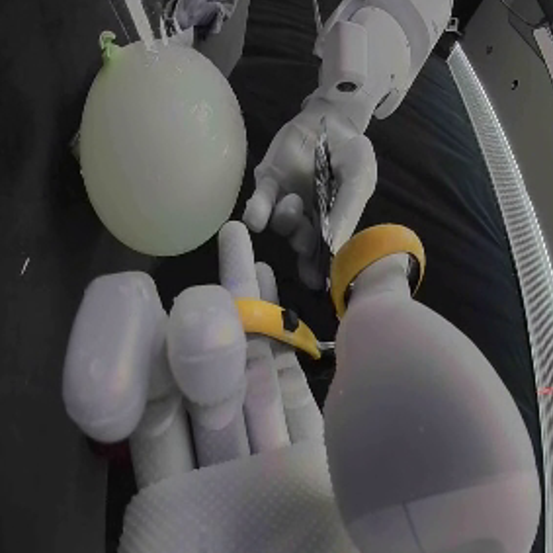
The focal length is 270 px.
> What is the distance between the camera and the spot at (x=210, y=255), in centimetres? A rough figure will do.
roughly 76 centimetres
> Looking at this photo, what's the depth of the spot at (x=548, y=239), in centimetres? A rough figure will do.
roughly 93 centimetres
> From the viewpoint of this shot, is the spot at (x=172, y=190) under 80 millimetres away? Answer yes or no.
no
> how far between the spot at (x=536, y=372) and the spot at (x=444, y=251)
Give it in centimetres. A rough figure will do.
roughly 79 centimetres
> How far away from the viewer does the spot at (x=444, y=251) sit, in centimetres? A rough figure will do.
roughly 103 centimetres
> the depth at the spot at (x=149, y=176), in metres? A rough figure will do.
roughly 0.19 metres
